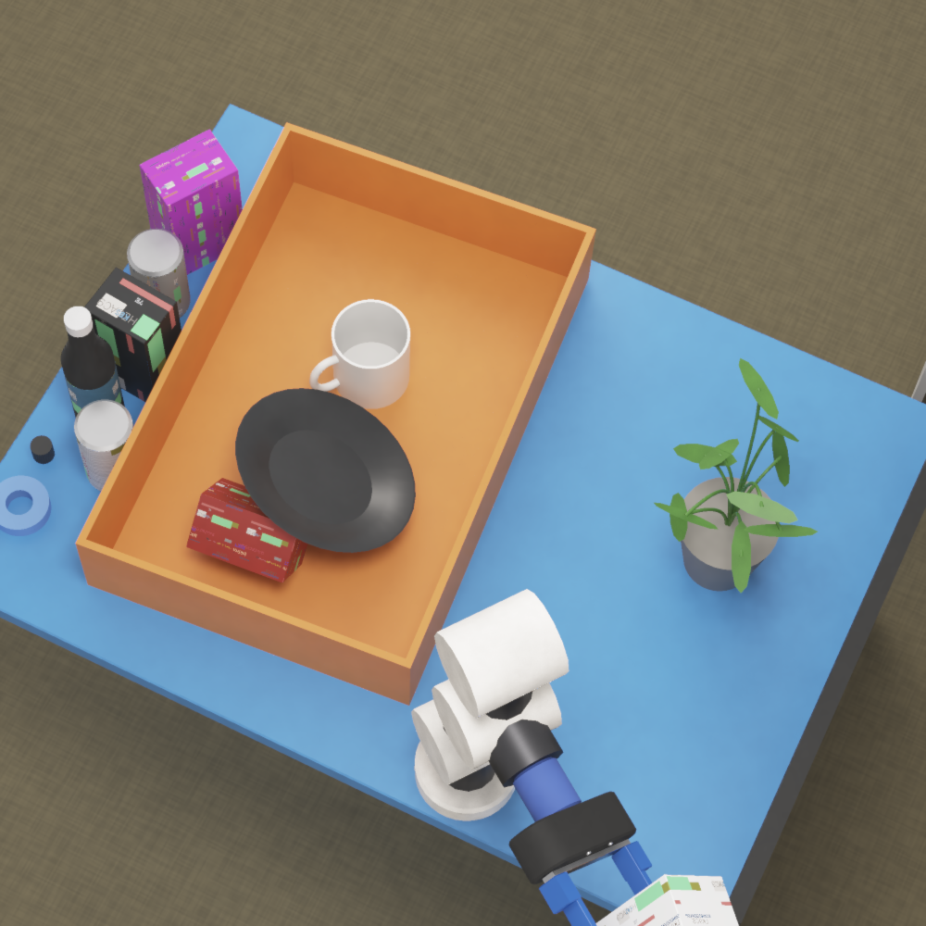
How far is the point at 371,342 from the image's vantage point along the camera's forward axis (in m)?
2.894

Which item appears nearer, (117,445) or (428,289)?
(117,445)

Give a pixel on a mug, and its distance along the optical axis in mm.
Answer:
(368,355), 2886 mm

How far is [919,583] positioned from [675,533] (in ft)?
3.242

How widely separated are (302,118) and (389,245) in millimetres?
892

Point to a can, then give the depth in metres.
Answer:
[102, 438], 2.700 metres

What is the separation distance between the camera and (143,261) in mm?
2801

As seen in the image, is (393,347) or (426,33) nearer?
(393,347)

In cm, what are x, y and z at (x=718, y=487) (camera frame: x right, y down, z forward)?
(29.1, 2.8, 271.5)

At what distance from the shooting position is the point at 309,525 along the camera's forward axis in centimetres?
269.5

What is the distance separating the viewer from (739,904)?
7.976ft

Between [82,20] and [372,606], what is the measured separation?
150.6 centimetres

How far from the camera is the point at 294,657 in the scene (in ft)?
8.875

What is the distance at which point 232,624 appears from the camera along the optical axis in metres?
2.685

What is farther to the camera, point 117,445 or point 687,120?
point 687,120

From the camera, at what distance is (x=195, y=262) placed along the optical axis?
2921 millimetres

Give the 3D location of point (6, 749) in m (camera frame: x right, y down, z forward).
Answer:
(-0.636, 0.400, 3.325)

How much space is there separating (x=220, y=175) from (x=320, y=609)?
0.523m

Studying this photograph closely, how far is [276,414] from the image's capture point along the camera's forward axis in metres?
2.759
